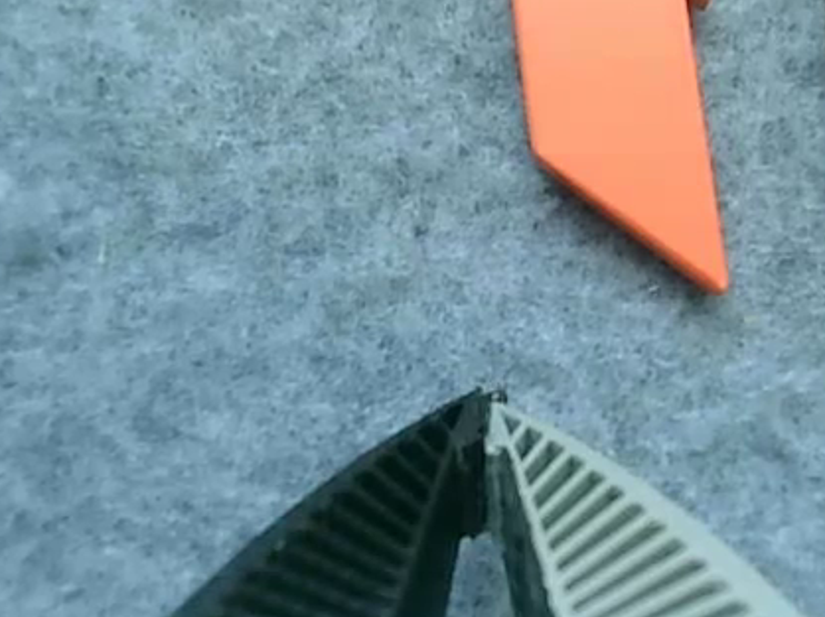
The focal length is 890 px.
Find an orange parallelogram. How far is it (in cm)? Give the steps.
Location: (610, 87)
Endpoints: (521, 79), (690, 53)
Apparent size = sqrt((690 - 521)^2 + (79 - 53)^2) = 171 px
Physical size ≈ 2.5 cm
Depth = focal length * physical size / apparent size = 890 * 2.5 / 171 = 13.0 cm
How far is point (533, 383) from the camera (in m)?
0.13
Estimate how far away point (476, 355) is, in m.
0.14
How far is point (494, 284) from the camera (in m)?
0.14
